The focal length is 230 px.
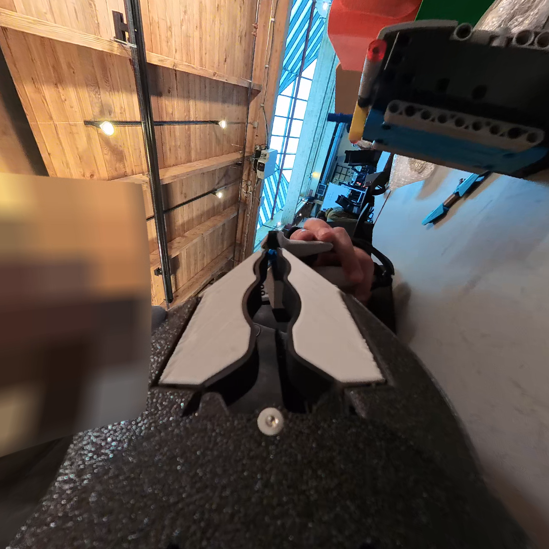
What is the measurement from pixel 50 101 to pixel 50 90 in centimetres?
7.9

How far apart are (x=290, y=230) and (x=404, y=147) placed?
6.91 inches

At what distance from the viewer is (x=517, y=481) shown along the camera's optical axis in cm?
8.7

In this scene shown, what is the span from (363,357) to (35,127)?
312.0 centimetres

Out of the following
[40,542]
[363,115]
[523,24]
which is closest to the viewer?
[40,542]

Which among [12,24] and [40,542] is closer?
[40,542]

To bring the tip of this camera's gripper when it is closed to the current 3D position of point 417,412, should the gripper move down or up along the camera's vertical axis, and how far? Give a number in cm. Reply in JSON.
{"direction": "down", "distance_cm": 4.9}

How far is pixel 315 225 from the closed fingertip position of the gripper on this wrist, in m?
0.104

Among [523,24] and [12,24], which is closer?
[523,24]

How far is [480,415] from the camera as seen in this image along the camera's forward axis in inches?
4.43

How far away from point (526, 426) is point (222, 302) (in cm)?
13.1

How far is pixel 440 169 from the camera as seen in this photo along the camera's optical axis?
0.304 meters

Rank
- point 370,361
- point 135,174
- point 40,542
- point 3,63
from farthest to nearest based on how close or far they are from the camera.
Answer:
point 135,174, point 3,63, point 370,361, point 40,542

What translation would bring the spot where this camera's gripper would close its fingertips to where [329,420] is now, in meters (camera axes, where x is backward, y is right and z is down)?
(0.101, 0.013, 0.048)

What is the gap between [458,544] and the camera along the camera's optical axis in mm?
37

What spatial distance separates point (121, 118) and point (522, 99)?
3.533 meters

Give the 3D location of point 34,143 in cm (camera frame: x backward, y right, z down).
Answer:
(-165.4, -172.6, -93.7)

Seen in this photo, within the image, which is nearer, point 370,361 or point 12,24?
point 370,361

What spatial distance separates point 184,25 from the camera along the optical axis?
290.5cm

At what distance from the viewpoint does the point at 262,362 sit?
0.380m

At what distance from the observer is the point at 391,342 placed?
0.245 feet

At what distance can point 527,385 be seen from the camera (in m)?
0.097

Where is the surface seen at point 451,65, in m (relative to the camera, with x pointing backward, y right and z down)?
(-0.107, 0.082, -0.097)

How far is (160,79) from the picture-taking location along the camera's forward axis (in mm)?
2879

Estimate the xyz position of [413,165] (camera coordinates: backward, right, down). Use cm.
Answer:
(-34.6, 21.0, -16.3)

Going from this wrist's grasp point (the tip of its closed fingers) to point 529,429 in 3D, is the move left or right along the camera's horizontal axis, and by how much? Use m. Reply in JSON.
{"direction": "right", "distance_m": 0.100}

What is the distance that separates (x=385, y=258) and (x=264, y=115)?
5504 mm
